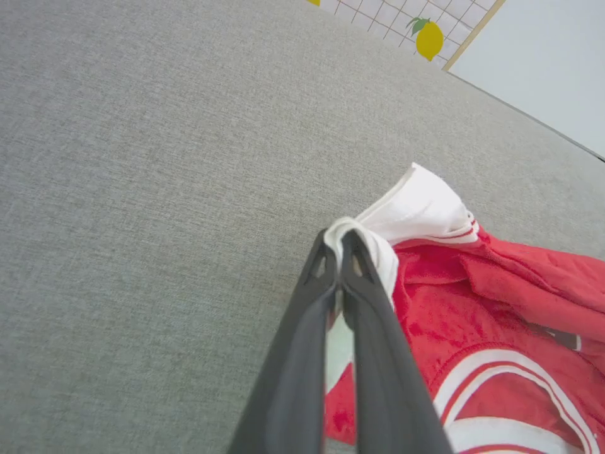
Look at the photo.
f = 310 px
How much distance separates the camera from the surface at [571, 316]? Give it in inches.
Answer: About 7.7 inches
In terms of distance to the camera, which is greater: the surface at [48, 294] or the surface at [576, 45]?
Answer: The surface at [576, 45]
Which is closer: the surface at [153, 81], the surface at [171, 261]?
Answer: The surface at [171, 261]
Please determine how far apart the surface at [153, 81] and the surface at [576, 45] are. Give it in inches.
Answer: About 50.9 inches
Distance from camera to the surface at [195, 275]: does it exceed 4 inches?
Answer: Yes
Distance, the surface at [48, 294] to the surface at [149, 244]? Give it in inches.
Answer: About 1.8 inches
camera to the surface at [149, 244] distance pls
Give it in inches.
Answer: About 6.4 inches
